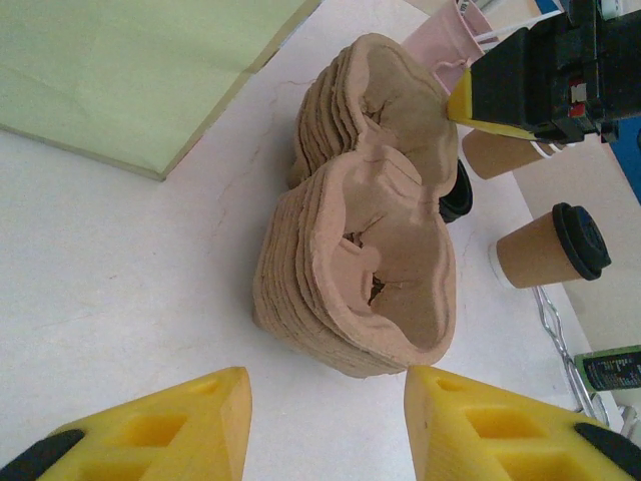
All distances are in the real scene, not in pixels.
[request] Length of the straight line joining the spot at pixel [381, 210] and the spot at pixel [463, 200]? Round it.
[reply] 8 in
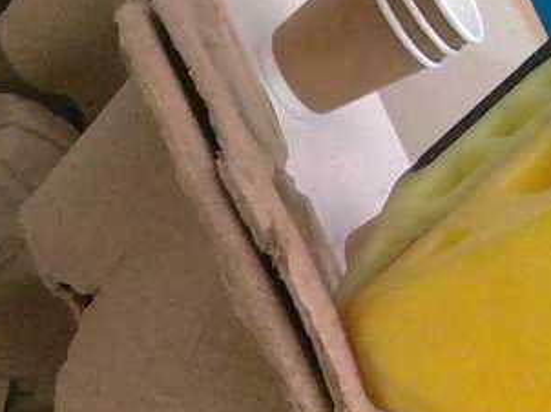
[request] Length of the straight line joining the spot at pixel [132, 146] and the spot at pixel [363, 31]? Round it.
[reply] 14 in
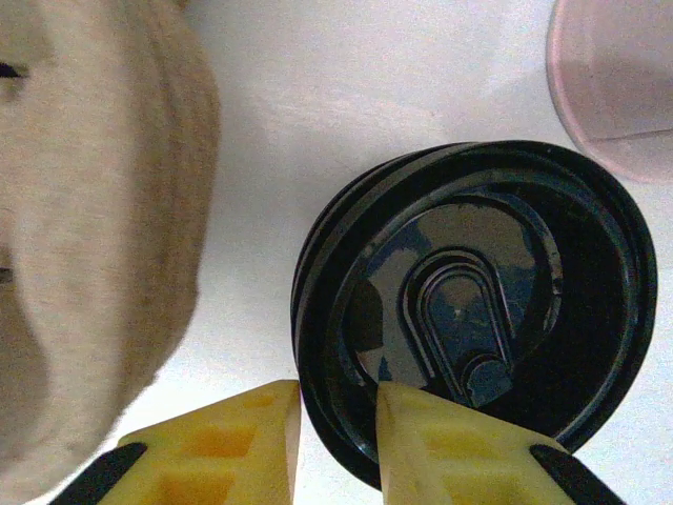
[request] Length of the straight line joining the spot at pixel [388, 91] and the spot at pixel [463, 178]? Round it.
[reply] 3 in
